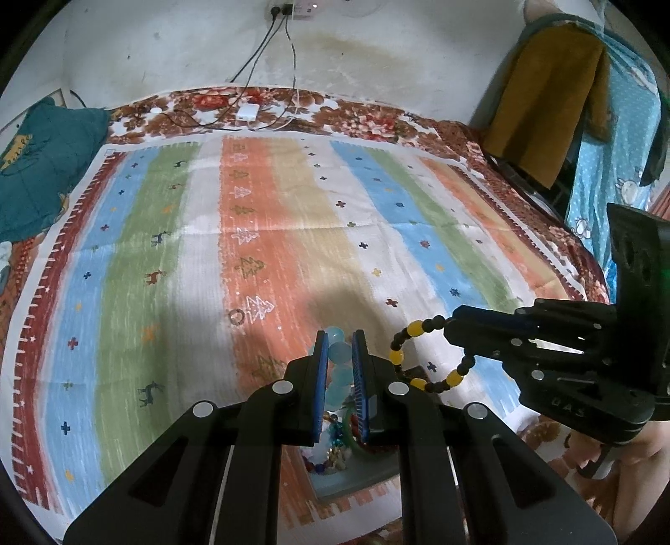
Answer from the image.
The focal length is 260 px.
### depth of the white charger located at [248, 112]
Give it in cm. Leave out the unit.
70.9

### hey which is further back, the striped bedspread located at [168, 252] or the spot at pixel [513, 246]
spot at pixel [513, 246]

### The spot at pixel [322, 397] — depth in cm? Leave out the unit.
8.0

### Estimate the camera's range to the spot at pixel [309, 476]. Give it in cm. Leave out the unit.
19.3

